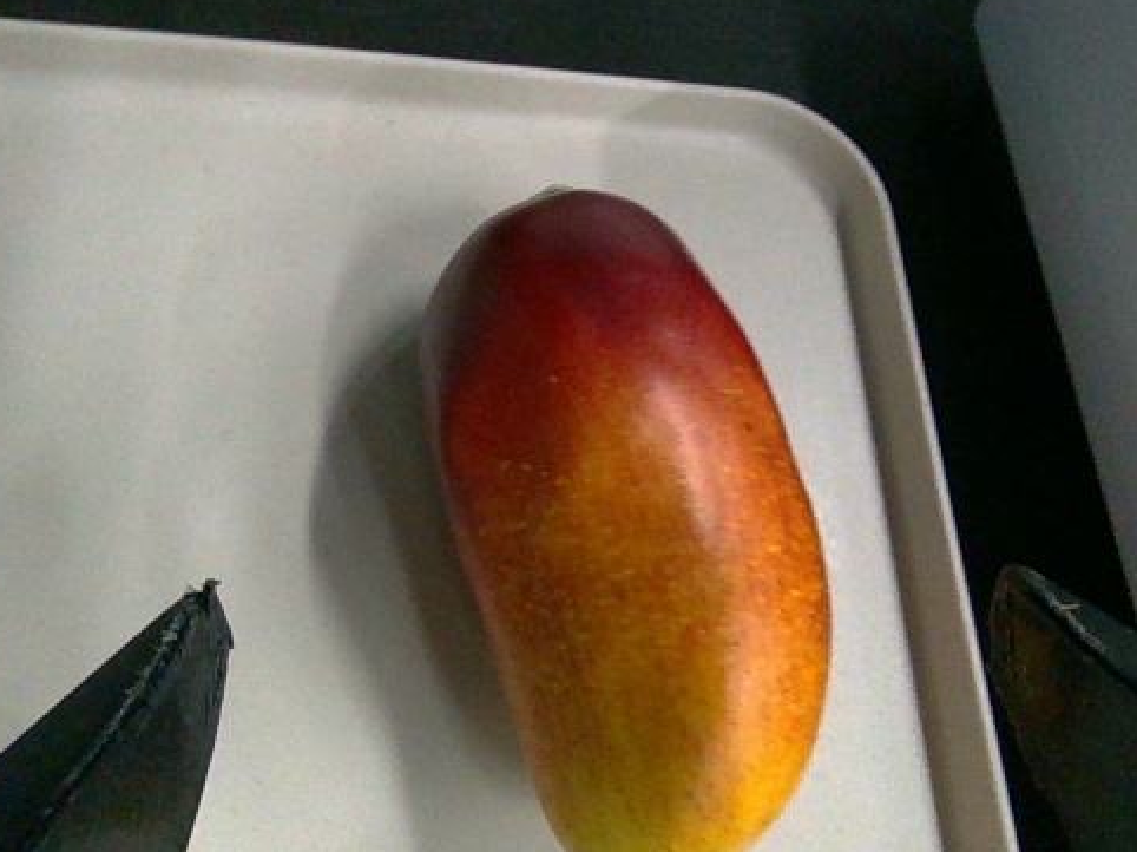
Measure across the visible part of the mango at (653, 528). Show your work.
True size: about 5.3 cm
Opposite edges: (470, 589), (800, 481)
Size in the image = sqrt((800 - 470)^2 + (589 - 481)^2) = 347 px
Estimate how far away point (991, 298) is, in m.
0.228
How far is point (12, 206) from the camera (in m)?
0.198
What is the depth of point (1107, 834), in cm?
8.4
